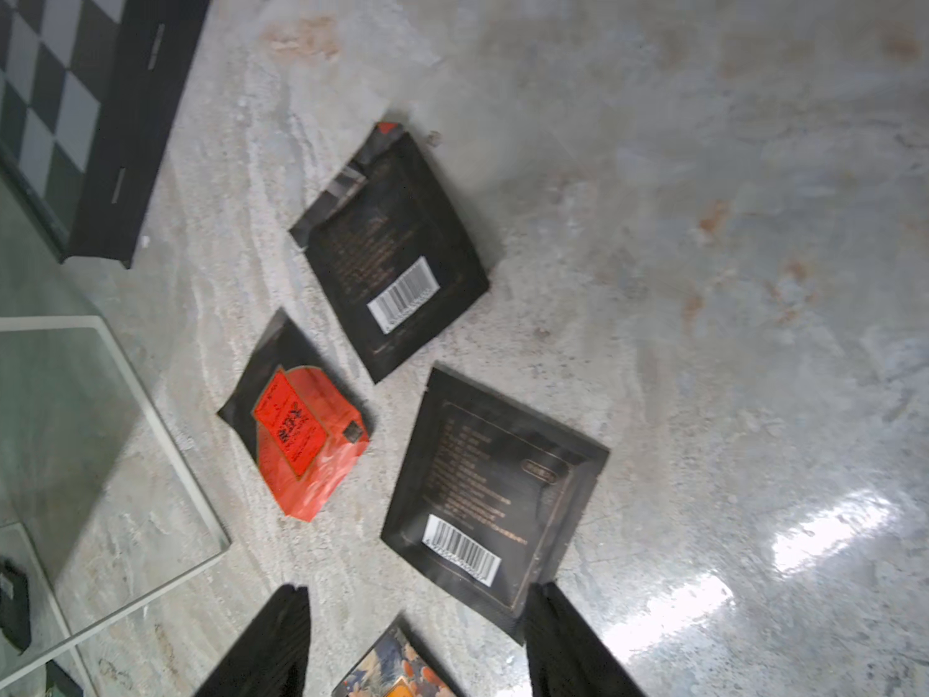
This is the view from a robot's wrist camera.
1. I'd like to know the width of the black barcode tea bag at (383, 241). Measure in mm.
73 millimeters
